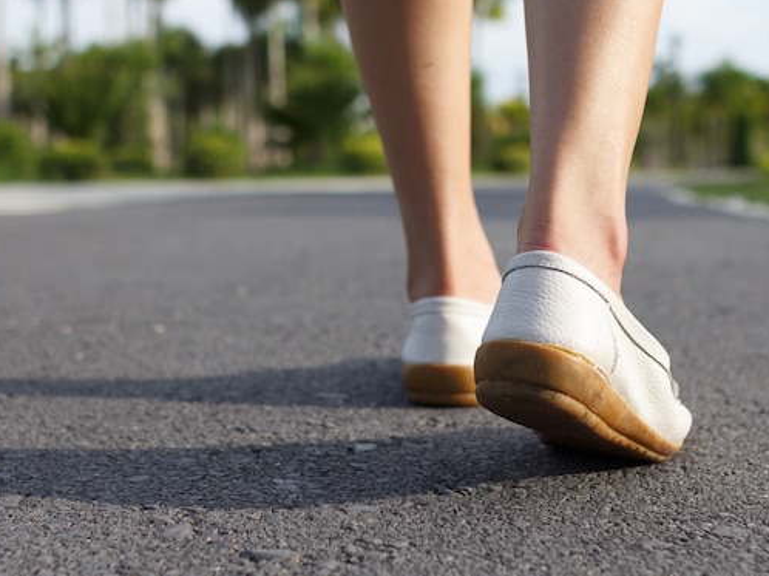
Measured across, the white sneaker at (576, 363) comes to 10cm.
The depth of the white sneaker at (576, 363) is 96cm.
